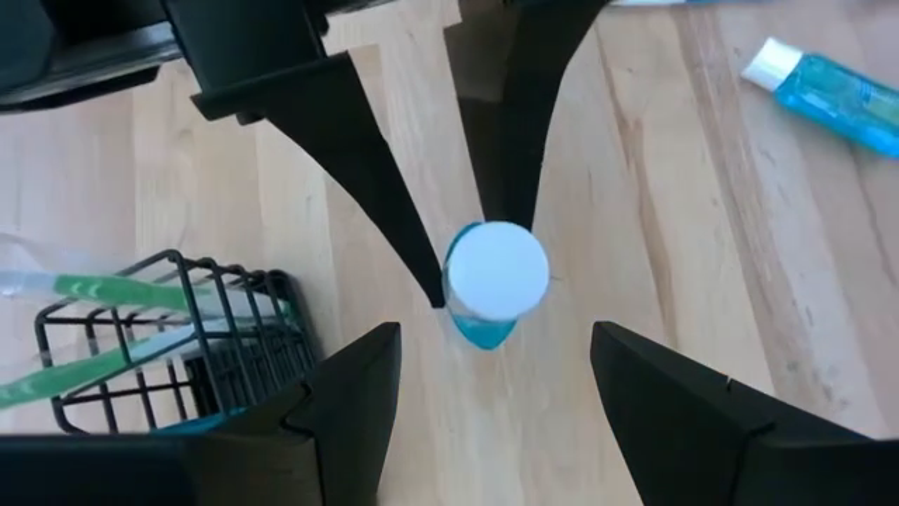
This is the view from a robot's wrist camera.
**Question:** Please tell me how far I should go up or down in the gripper's frame to center on the white cap near (497, 264). I need it in metres. Use a full sentence.
**Answer:** Measured in the wrist cam image, the white cap near (497, 264)'s vertical distance from the end effector's aim line is 0.020 meters up.

